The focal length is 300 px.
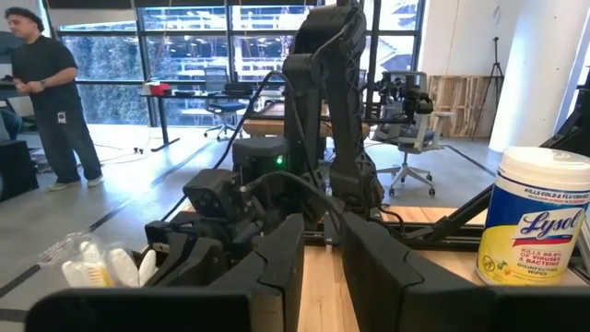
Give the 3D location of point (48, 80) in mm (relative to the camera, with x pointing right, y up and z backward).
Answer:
(-2152, 763, -2555)

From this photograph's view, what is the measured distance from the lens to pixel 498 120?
404.4 cm

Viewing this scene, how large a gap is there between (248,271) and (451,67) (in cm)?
505.9

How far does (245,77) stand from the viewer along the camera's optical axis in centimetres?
445.8

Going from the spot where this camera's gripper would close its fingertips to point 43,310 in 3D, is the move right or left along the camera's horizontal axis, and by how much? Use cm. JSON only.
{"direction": "left", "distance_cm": 4.0}

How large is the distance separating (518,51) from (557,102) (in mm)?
795

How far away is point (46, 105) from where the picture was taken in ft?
8.731

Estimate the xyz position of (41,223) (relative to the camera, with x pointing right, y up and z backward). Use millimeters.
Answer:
(-2008, -432, -2324)

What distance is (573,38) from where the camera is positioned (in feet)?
11.237

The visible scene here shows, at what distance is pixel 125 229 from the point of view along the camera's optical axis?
2.263 meters

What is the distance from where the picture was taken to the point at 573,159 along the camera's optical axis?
0.397 meters

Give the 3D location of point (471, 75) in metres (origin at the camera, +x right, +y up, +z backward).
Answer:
(2.559, 1.372, -4.333)

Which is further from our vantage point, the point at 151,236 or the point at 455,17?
the point at 455,17

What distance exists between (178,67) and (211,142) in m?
1.224

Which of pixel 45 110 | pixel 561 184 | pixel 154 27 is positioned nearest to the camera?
pixel 561 184

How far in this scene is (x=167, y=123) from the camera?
4.765m

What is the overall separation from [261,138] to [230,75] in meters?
4.421

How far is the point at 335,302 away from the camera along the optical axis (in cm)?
43.7

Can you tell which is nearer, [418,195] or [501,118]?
[418,195]

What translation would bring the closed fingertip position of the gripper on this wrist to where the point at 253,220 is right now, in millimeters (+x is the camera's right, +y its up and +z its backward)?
(-59, -39, -225)

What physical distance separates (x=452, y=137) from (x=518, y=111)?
100.2 cm

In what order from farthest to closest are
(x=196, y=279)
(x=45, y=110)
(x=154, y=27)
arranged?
(x=154, y=27)
(x=45, y=110)
(x=196, y=279)

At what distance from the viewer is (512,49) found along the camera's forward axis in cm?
380.0

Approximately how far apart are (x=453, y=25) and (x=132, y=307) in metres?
5.091

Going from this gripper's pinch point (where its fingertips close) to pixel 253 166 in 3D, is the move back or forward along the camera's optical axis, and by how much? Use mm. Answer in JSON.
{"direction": "forward", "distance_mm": 239}

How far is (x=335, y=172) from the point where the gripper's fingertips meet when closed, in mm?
423

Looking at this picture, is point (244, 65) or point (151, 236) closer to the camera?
point (151, 236)
